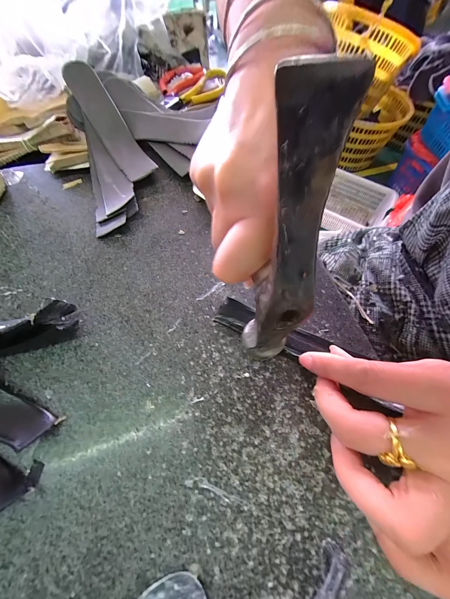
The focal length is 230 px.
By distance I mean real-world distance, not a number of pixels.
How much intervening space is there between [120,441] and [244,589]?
98 mm

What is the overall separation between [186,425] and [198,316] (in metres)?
0.08

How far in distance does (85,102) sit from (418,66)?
2.26 m

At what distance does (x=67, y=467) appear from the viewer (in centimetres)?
13.6

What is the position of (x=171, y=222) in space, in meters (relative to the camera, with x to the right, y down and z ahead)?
(-0.053, -0.076, 0.229)

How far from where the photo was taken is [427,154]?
113.5 centimetres

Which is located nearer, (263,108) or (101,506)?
(263,108)

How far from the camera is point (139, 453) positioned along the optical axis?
14.0 cm

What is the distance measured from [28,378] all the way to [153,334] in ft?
0.29

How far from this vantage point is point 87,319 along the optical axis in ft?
0.59

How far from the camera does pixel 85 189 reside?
254 millimetres

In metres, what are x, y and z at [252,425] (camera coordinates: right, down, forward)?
(0.018, 0.081, 0.148)

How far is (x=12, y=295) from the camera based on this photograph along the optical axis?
189 mm

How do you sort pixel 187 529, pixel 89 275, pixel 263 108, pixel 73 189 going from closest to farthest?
1. pixel 263 108
2. pixel 187 529
3. pixel 89 275
4. pixel 73 189

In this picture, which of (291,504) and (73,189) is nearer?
(291,504)

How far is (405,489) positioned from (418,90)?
2.09m

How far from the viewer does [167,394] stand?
156 mm

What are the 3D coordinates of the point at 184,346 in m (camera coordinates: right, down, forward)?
(-0.030, 0.035, 0.171)

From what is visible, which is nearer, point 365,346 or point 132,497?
point 132,497

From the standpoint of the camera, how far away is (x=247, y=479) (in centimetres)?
13.5

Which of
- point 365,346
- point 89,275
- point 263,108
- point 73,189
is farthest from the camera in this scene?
point 73,189

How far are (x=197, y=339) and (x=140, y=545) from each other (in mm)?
115

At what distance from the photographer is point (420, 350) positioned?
0.23 metres
